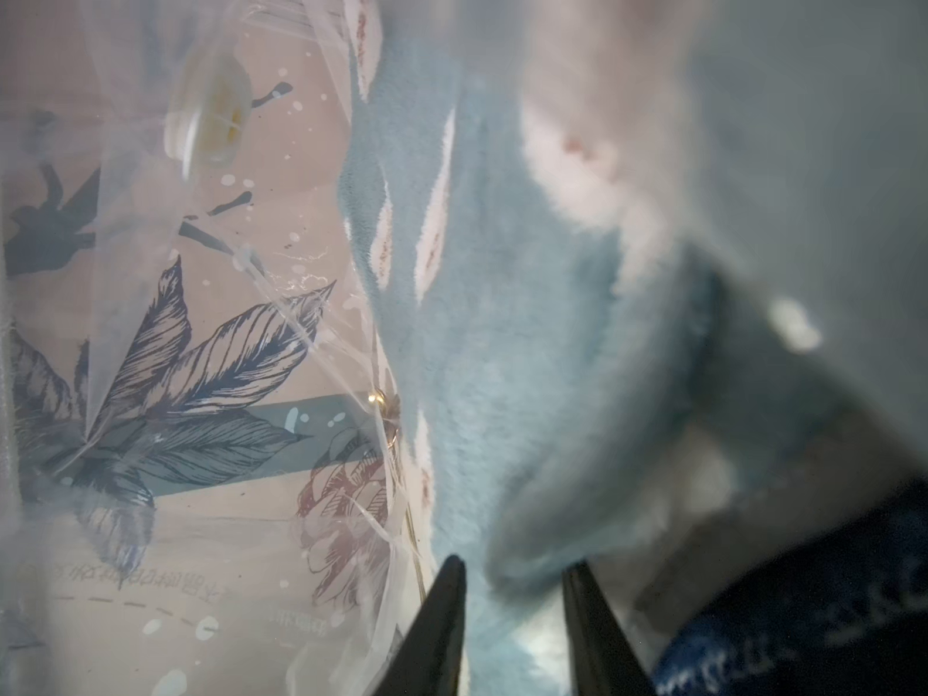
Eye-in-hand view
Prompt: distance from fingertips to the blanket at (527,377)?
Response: ~45 millimetres

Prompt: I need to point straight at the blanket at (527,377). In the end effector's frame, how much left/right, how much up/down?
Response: right by 4 millimetres, up by 44 millimetres

